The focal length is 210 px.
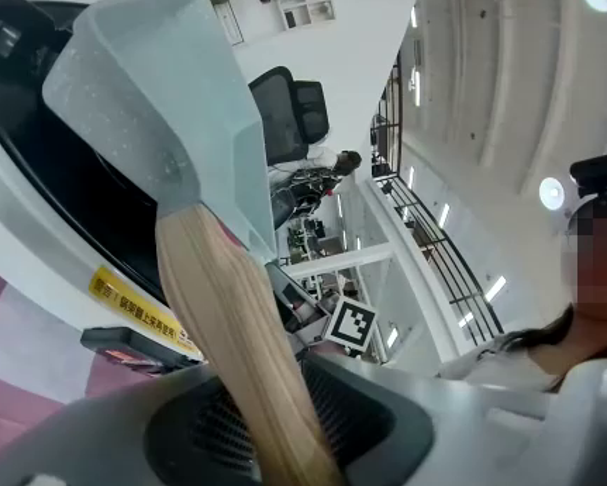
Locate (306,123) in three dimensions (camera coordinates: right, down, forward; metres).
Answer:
(0.023, -0.676, 1.113)

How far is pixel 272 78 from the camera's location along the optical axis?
2.940 ft

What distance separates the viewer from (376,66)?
2.617m

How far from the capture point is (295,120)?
1.095 metres

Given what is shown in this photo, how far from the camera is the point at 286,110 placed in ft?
3.410

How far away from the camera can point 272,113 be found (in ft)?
3.361

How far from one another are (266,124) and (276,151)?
0.553ft

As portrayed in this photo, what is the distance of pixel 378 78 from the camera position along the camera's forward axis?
2.762 meters

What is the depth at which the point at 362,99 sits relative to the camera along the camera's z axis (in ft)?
9.886

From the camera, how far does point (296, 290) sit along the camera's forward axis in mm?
326

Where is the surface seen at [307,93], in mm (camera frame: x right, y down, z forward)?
(33, -783, 989)

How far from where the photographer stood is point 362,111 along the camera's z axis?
319.5 centimetres

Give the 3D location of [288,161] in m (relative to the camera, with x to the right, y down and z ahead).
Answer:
(-0.090, -0.500, 1.248)
